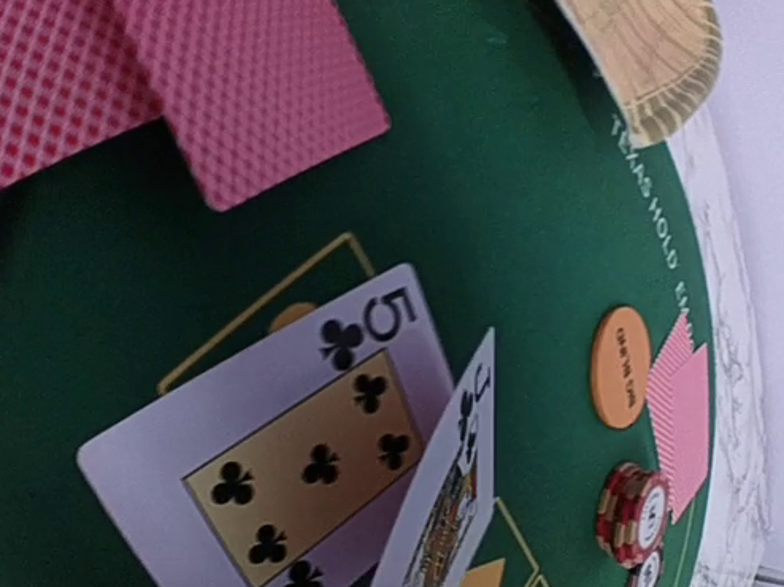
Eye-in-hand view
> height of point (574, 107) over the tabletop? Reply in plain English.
Its height is 0.000 metres.
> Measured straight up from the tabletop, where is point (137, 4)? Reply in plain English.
It's 0.016 metres up.
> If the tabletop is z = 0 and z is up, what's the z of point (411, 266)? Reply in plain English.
It's 0.000 metres up.
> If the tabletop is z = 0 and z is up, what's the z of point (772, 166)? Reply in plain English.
Its height is 0.035 metres.
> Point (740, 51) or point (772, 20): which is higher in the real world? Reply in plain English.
It's point (772, 20).
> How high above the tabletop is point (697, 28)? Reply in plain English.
Its height is 0.025 metres.
